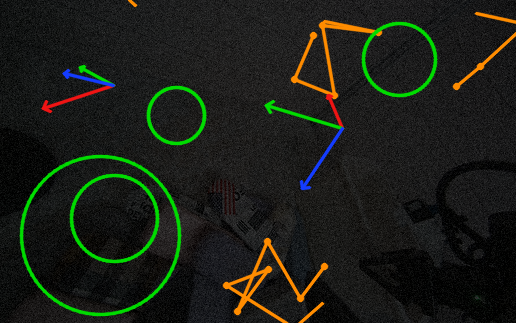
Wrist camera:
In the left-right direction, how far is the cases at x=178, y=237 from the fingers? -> For the cases at x=178, y=237: 10.7 cm to the left.
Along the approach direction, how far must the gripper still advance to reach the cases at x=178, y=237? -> Around 13.5 cm forward.
